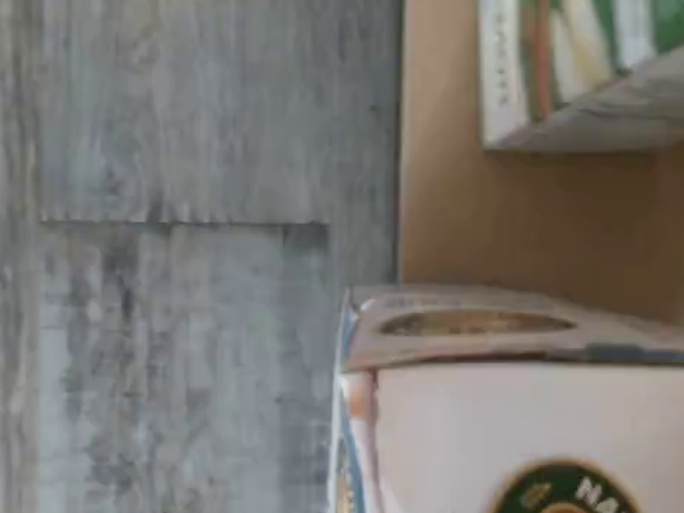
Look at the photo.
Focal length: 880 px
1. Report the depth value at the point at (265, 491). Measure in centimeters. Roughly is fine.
40
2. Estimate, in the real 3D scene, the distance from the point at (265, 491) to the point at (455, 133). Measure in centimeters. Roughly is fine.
19
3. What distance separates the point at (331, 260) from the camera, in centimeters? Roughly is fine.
40
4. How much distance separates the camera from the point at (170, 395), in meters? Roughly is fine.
0.40
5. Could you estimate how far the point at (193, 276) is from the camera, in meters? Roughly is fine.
0.40
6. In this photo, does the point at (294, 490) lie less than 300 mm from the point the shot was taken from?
nope
